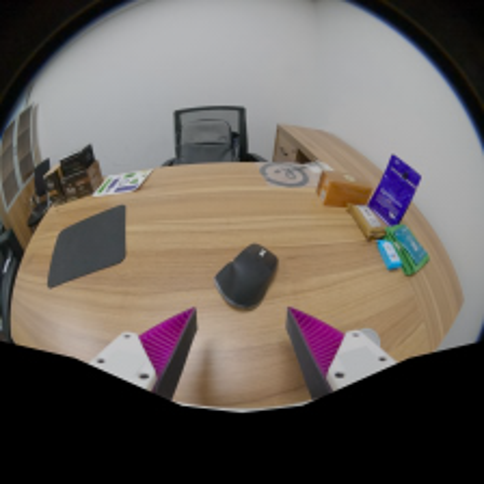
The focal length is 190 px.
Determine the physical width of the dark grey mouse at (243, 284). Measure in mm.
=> The dark grey mouse at (243, 284): about 65 millimetres.
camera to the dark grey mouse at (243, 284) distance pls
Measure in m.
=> 0.264 metres.
